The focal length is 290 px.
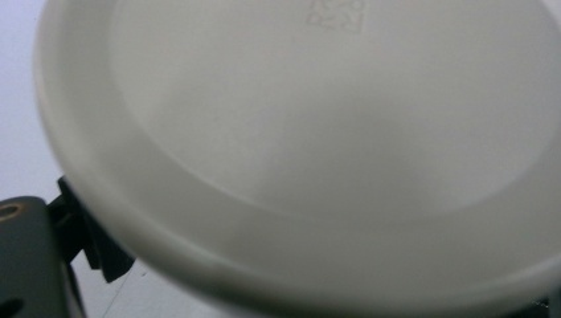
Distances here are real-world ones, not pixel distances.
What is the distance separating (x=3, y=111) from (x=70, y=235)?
0.699ft

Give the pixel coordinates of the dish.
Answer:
[318, 133]

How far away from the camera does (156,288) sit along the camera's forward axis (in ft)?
0.536

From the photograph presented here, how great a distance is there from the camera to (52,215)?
0.070 m

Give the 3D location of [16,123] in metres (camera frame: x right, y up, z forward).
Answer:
(-0.192, 0.026, 0.207)

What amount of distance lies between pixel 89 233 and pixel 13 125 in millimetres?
199

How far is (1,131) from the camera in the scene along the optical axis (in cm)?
20.3

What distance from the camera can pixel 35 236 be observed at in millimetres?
62

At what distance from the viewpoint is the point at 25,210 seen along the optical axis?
0.069m

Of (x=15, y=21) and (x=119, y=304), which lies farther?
(x=15, y=21)

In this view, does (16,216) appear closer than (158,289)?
Yes

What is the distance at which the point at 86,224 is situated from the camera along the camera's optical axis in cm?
7.4

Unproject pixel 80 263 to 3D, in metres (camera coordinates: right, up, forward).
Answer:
(-0.118, -0.061, 0.168)

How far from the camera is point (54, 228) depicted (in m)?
0.066

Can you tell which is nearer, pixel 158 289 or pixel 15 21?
pixel 158 289

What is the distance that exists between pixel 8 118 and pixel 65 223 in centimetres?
20.5

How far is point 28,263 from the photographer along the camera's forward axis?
5.6cm
